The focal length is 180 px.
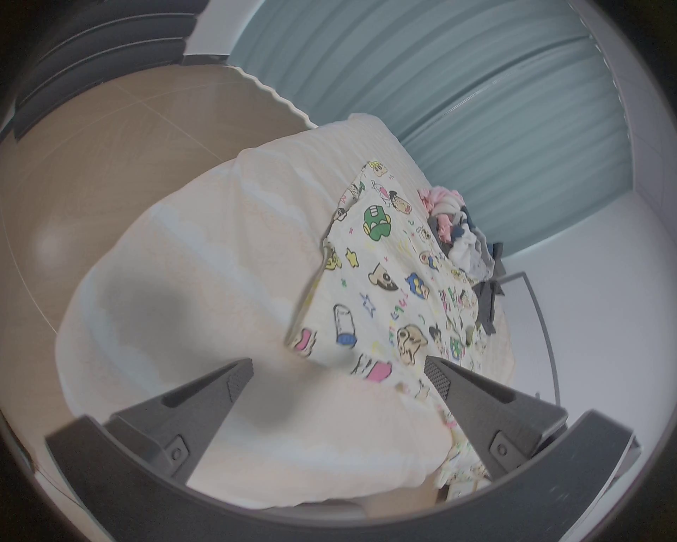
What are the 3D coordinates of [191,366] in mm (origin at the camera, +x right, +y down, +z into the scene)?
(-75, 49, 72)

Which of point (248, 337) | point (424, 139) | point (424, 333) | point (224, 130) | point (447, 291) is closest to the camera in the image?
point (248, 337)

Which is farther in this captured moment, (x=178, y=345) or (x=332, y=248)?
(x=332, y=248)

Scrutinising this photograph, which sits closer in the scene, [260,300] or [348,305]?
[260,300]

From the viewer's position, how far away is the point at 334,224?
0.617 feet

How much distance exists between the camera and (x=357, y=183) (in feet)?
0.96

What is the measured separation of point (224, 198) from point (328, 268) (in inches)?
4.06

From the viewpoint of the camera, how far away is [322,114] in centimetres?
118.9

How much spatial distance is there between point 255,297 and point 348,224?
139mm

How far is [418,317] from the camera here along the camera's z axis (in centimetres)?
23.0

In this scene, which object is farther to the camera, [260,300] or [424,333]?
[424,333]

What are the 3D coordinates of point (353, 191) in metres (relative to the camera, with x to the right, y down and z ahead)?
(0.024, -0.122, 0.267)

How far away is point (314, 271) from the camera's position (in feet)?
0.49

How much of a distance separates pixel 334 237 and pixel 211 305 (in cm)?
12.6

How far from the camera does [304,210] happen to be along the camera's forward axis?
0.18 metres

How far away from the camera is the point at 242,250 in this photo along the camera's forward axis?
4.65 inches

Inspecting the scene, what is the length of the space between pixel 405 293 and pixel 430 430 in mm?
190

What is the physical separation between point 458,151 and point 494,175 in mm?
397

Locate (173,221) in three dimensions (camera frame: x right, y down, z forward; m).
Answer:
(-0.113, -0.034, 0.097)

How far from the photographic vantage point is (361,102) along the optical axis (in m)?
1.06

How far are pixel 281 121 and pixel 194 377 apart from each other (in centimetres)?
145.9

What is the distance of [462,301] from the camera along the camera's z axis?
1.402ft

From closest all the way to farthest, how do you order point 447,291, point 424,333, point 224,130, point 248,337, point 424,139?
point 248,337 < point 424,333 < point 447,291 < point 224,130 < point 424,139
